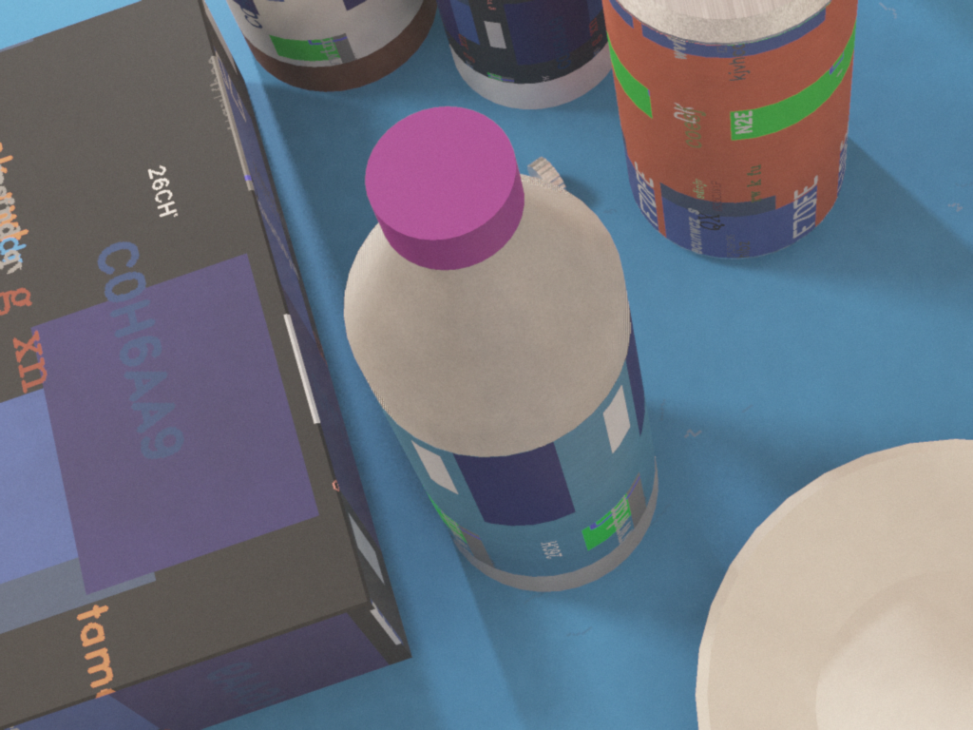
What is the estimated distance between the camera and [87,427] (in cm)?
46.9

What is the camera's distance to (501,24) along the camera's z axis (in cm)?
51.3

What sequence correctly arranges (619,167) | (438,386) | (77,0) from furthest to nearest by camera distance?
(77,0), (619,167), (438,386)

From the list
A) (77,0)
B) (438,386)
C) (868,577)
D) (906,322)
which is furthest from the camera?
(77,0)

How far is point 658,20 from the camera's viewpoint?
0.418 metres

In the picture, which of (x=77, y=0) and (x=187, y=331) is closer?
(x=187, y=331)

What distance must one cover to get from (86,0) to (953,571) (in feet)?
1.142

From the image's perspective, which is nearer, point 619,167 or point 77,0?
point 619,167

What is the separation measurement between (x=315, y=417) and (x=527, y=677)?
0.095 metres

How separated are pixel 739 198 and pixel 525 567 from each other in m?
0.119

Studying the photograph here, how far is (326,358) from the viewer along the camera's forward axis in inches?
20.85

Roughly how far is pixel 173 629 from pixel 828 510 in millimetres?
177

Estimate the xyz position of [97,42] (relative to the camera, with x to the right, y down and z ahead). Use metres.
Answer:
(-0.118, -0.097, 0.521)

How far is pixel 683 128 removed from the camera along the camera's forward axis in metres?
0.456

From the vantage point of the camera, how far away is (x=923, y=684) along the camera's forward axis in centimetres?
45.9

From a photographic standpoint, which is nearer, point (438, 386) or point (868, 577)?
point (438, 386)

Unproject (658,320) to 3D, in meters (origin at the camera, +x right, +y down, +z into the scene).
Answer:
(0.052, -0.013, 0.518)

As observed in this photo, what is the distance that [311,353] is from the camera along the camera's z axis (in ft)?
1.623

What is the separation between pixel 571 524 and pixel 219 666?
9.8 centimetres

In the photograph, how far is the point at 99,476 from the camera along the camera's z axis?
0.462 metres

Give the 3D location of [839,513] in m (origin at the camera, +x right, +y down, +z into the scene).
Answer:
(0.096, 0.040, 0.468)

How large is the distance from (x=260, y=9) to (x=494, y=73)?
0.075 meters

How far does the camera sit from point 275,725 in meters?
0.485
